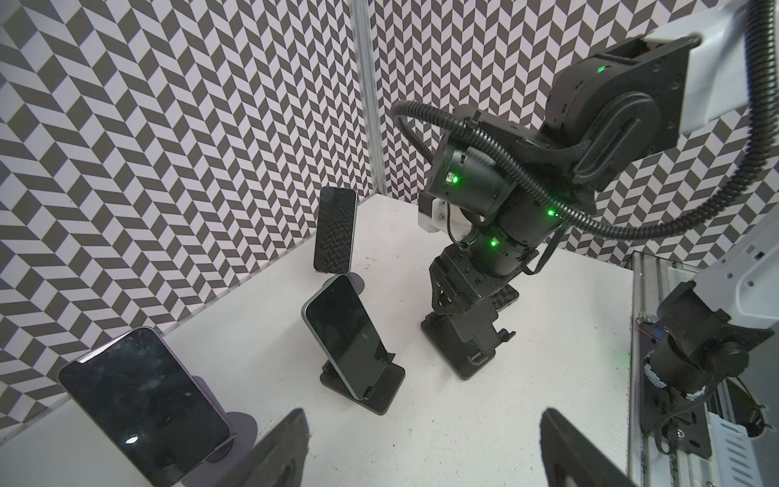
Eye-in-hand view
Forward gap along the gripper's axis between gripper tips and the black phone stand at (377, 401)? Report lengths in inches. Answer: 7.9
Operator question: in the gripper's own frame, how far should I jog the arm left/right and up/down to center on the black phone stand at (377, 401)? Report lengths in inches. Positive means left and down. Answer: (2.1, 9.6)
